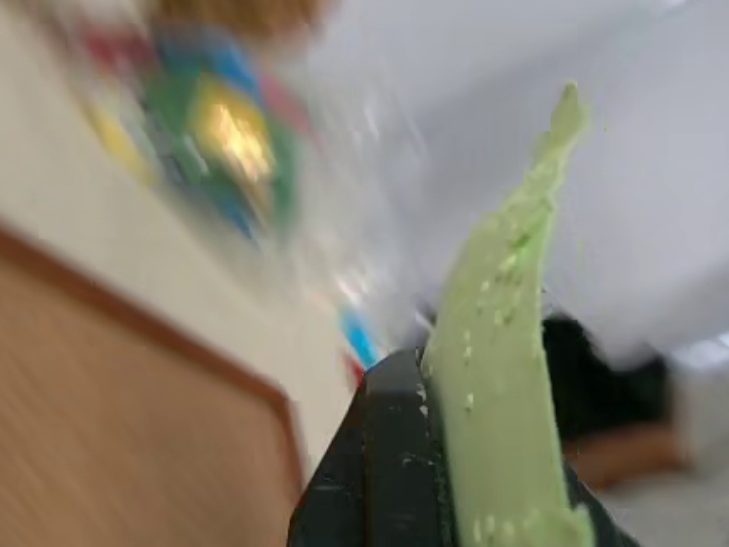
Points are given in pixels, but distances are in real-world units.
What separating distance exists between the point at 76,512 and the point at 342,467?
0.19 metres

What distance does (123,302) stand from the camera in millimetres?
301

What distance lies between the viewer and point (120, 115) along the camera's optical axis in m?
0.36

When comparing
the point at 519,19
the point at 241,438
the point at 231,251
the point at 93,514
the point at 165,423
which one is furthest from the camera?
the point at 519,19

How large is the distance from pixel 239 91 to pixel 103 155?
0.08 meters

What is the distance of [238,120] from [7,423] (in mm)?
230

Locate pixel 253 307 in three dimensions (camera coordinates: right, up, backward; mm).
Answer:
(-77, -24, -461)

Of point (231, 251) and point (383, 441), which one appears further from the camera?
point (231, 251)

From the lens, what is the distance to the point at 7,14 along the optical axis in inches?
12.10

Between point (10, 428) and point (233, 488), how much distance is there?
128 millimetres

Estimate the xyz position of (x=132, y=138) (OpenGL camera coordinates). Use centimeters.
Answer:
(-12.9, 7.5, -37.4)

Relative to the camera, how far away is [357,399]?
79mm

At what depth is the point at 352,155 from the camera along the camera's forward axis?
509mm

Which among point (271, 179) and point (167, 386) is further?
point (271, 179)

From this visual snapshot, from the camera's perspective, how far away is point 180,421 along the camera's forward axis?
304mm

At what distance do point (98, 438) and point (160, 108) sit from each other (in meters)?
0.19

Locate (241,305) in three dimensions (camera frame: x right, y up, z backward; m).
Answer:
(-0.082, -0.022, -0.445)

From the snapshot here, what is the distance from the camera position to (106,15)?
31.3 centimetres

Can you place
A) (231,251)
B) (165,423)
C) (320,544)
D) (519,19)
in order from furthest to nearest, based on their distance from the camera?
(519,19) → (231,251) → (165,423) → (320,544)

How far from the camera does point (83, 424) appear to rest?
0.803 feet

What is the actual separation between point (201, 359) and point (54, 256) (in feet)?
0.31

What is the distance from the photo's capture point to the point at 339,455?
0.07 m

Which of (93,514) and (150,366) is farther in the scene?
(150,366)
